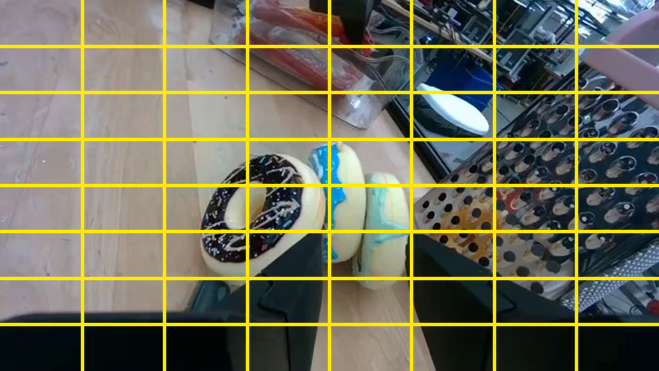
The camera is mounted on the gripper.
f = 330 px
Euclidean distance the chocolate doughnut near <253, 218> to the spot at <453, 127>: 156 centimetres.
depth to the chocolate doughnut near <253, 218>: 19 centimetres.
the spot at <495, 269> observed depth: 23 centimetres.
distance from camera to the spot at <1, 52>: 24 centimetres.
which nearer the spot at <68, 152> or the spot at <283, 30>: The spot at <68, 152>.
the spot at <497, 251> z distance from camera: 23 centimetres.
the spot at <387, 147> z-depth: 44 centimetres.
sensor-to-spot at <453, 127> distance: 159 centimetres.
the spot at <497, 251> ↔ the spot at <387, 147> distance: 23 centimetres.
